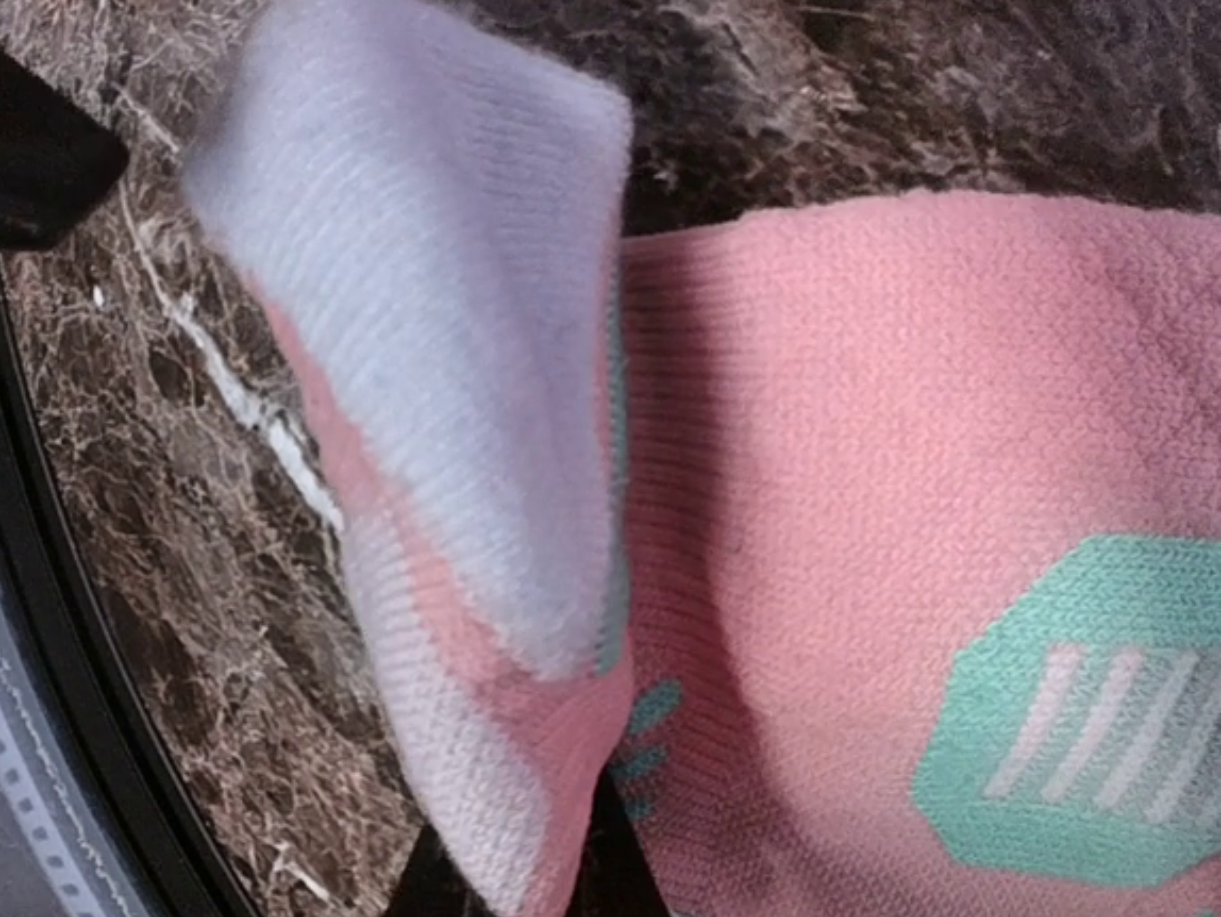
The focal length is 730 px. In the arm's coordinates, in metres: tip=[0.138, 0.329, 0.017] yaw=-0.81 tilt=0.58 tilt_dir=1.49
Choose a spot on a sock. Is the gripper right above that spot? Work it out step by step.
Sock: pixel (405, 177)
Spot straight below the gripper: (549, 794)
Error right in the image ≈ 0.010 m (measured in the arm's xy plane; from this camera angle, the point appears left of the landing spot)
Error up in the image ≈ 0.072 m
Image right, in the arm's axes = (cos(yaw), sin(yaw)) = (cos(-0.81), sin(-0.81)) = (0.689, -0.724)
Image up, in the arm's axes = (-sin(yaw), cos(yaw)) = (0.724, 0.689)
Move = error right · image right + error up · image up = 0.010 · (0.689, -0.724) + 0.072 · (0.724, 0.689) = (0.059, 0.042) m
New position = tip + move = (0.138, 0.329) + (0.059, 0.042) = (0.197, 0.371) m
Length of the move = √(0.059² + 0.042²) = 0.072 m
Lined up (within 0.02 m)? 0.072 ≥ 0.02, so no
